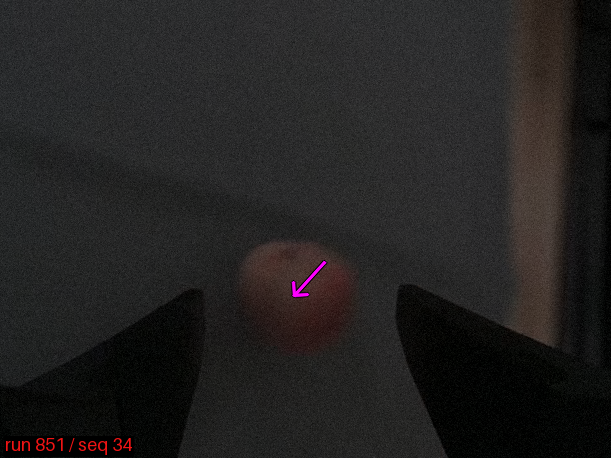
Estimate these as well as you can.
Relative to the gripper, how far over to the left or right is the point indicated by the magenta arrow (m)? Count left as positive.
+0.001
